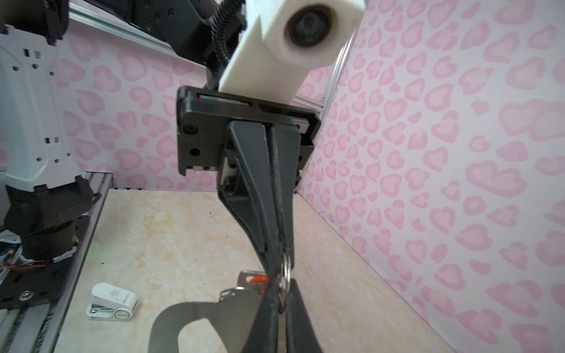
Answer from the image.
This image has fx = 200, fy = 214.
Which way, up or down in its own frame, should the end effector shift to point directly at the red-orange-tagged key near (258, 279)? Move down.
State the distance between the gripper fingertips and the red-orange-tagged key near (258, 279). About 3.8 cm from the red-orange-tagged key near (258, 279).
